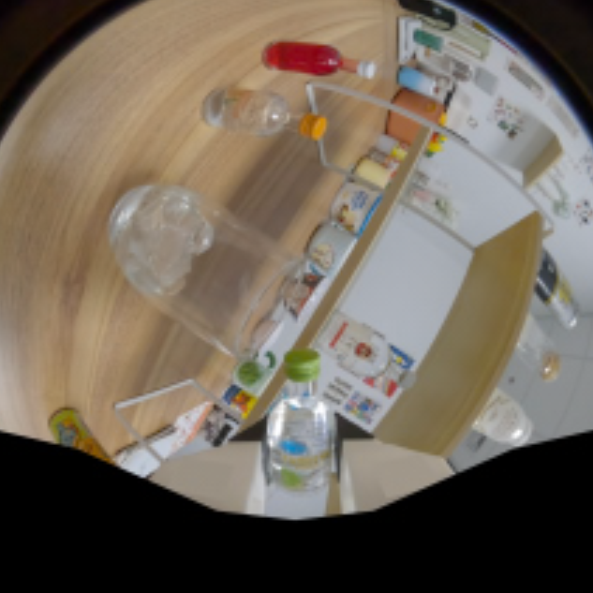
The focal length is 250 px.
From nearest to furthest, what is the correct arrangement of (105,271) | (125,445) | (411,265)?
1. (105,271)
2. (125,445)
3. (411,265)

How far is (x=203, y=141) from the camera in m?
0.168

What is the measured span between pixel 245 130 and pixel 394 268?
198.6cm

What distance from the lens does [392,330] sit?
1.900m

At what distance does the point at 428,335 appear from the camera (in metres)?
1.841

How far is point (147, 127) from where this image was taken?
112 mm

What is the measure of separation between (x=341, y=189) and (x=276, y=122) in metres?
0.506

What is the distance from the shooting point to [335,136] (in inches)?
14.81

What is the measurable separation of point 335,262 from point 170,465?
1.822 ft

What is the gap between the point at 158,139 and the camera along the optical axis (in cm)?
12.7

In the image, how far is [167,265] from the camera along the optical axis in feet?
0.337

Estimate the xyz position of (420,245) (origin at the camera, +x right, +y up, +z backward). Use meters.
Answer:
(1.064, 0.439, -1.899)

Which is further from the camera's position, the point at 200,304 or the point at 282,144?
the point at 282,144

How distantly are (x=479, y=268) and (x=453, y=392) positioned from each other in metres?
0.206

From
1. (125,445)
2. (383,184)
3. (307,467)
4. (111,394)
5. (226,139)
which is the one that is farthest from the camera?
(383,184)

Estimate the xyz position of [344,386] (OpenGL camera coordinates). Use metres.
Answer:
(0.401, -0.753, -1.936)

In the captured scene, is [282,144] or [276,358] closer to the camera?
[282,144]

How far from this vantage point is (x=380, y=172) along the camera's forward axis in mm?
567

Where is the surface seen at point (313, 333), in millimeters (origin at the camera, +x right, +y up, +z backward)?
(13, -28, -184)

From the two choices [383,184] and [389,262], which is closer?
[383,184]

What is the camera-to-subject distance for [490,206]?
99.8cm

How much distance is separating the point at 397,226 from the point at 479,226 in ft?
2.620

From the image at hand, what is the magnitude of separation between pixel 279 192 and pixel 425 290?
189.3 cm
